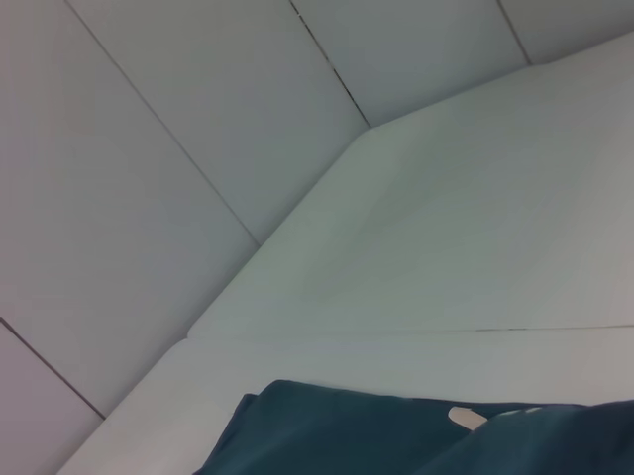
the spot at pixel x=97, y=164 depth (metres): 0.903
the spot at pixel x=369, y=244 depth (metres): 0.792
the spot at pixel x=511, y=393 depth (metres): 0.436
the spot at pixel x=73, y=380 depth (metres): 0.859
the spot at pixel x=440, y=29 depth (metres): 1.009
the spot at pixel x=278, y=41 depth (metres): 1.141
